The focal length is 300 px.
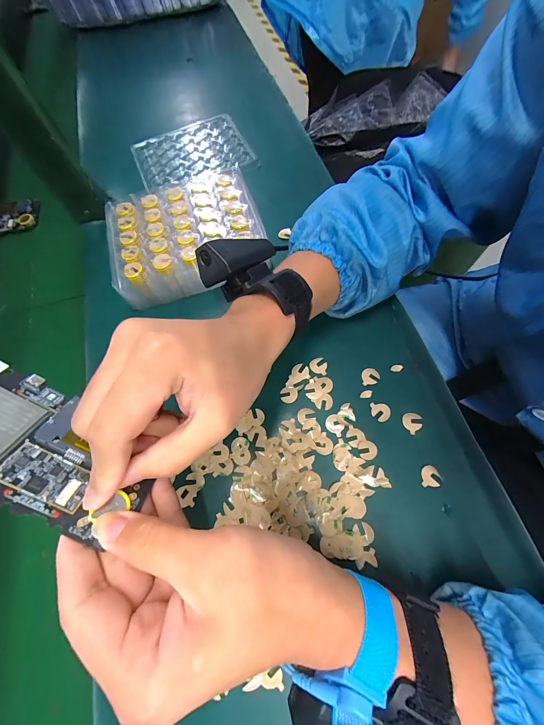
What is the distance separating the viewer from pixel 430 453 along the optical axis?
264 millimetres

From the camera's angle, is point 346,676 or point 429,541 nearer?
point 346,676

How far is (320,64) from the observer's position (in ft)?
2.935

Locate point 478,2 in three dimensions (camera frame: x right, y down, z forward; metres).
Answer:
(0.531, -0.924, 0.766)

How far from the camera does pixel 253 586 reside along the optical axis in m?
0.134

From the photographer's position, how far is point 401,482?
259 mm

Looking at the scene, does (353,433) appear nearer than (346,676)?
No

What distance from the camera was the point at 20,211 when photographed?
1.443 feet

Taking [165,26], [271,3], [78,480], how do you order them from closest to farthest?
[78,480] → [165,26] → [271,3]

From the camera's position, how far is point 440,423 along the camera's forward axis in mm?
272

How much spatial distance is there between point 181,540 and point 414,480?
8.14 inches

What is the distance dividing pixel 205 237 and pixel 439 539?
363 mm

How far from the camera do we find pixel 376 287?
28.5cm

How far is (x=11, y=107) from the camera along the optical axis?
0.290 meters

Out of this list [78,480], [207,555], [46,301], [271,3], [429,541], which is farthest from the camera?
[271,3]

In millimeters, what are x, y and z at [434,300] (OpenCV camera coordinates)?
(257, -98, 467)

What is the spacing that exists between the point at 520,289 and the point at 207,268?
26.3cm

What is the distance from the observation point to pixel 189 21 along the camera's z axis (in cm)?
67.8

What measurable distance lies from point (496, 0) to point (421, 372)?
105.5 centimetres

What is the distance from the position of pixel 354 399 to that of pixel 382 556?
0.435 feet

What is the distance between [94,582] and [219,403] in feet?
0.334

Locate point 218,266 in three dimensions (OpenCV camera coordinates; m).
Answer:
(-0.039, -0.070, 0.218)

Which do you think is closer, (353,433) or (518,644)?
(518,644)
